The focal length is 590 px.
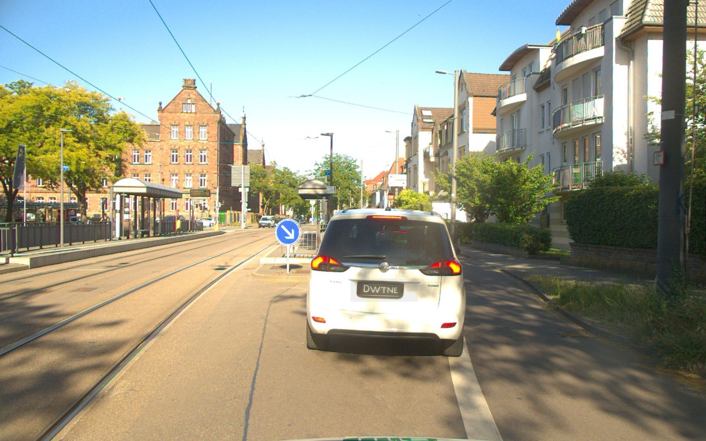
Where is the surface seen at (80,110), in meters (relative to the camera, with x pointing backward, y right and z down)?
(-55.76, -26.15, -9.53)

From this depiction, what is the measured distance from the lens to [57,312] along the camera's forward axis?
9503 millimetres

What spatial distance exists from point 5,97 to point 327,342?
62035 millimetres

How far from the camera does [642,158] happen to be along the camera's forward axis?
23.9 metres

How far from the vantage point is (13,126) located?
173 feet

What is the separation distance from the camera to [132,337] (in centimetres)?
766

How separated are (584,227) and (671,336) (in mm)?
12112

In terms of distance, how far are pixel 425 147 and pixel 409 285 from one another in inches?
2434

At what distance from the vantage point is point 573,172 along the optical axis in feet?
95.0

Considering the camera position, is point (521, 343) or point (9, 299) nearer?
point (521, 343)

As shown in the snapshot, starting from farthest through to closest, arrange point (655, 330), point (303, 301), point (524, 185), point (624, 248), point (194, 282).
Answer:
point (524, 185) > point (624, 248) > point (194, 282) > point (303, 301) > point (655, 330)

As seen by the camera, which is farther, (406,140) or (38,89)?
(406,140)

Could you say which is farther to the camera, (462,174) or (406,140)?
(406,140)

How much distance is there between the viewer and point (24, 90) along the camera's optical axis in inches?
2089

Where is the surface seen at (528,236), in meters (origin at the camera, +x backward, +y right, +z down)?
(-23.53, 6.73, 0.76)

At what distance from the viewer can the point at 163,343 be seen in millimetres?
7325

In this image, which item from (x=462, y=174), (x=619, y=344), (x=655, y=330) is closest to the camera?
(x=655, y=330)

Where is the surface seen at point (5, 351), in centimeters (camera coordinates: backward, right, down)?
(-680, -404, 147)

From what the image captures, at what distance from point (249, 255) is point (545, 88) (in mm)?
19838

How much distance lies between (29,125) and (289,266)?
164 ft

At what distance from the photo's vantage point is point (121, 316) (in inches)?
359

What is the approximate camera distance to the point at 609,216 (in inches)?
652

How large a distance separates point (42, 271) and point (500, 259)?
15820 mm
